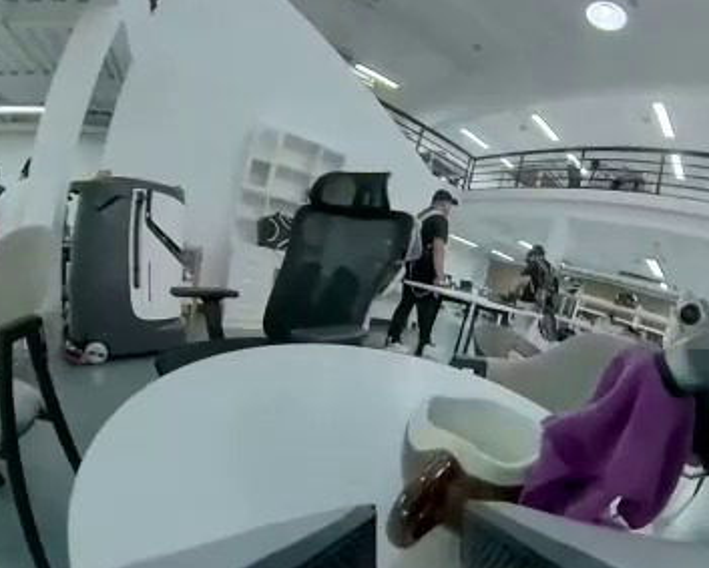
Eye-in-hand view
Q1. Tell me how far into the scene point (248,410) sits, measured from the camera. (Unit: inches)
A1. Estimated at 10.1 inches.

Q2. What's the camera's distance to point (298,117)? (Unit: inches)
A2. That's 128.3 inches.

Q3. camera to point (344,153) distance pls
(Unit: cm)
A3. Depth: 355.4 centimetres.

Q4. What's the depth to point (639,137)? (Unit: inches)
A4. That's 129.4 inches.

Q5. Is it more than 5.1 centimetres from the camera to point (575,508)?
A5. yes

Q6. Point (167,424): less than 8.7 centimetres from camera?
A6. no

